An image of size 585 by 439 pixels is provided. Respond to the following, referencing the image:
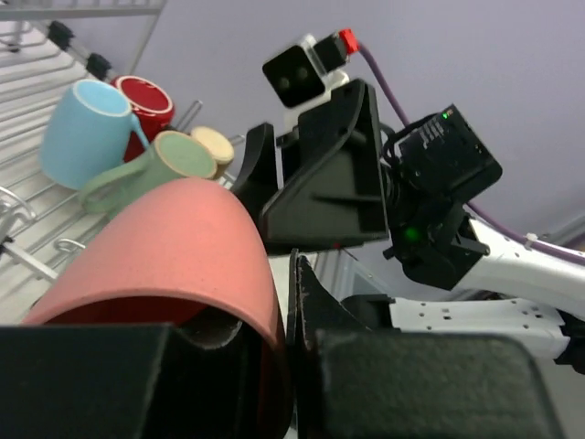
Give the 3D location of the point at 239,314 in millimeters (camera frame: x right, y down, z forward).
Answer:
(-14, 22, 86)

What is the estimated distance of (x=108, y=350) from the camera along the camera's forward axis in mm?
36

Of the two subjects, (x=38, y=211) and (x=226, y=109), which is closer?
(x=38, y=211)

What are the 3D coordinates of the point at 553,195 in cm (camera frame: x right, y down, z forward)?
(44.9, -4.8, 62.0)

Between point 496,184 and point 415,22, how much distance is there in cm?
30.9

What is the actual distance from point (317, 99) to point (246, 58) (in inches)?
15.52

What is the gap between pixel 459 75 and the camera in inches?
21.82

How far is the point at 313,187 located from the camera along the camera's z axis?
0.188 m

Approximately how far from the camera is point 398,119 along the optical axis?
604 millimetres

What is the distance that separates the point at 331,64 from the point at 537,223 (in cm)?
58.9

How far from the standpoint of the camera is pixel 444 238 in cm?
30.7

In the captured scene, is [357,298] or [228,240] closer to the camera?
[228,240]

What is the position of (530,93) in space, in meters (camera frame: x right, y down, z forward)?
(0.361, -0.199, 0.547)

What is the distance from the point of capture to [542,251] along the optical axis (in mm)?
358

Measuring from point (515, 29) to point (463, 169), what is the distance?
0.391 meters

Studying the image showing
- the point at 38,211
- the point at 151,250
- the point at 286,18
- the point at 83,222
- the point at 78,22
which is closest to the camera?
the point at 151,250

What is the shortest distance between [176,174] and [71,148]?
0.375 feet

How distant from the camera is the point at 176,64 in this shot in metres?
0.632

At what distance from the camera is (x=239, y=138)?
0.680m

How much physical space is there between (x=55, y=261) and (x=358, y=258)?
1.837 ft

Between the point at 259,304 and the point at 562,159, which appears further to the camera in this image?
the point at 562,159

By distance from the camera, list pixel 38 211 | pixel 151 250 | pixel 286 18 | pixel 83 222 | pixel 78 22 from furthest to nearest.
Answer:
pixel 78 22
pixel 286 18
pixel 83 222
pixel 38 211
pixel 151 250

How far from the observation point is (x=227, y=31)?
0.587 m
